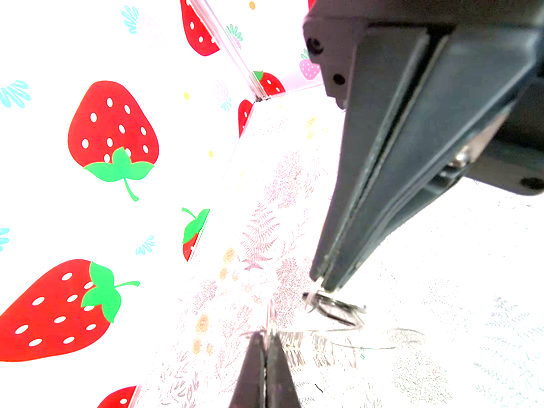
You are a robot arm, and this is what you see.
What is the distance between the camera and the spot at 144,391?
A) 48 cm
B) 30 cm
A)
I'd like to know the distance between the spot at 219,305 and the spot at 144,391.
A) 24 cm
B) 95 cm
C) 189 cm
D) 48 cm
A)
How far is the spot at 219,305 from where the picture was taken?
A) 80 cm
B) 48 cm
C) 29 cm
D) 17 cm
B)
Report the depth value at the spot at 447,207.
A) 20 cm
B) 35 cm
B)
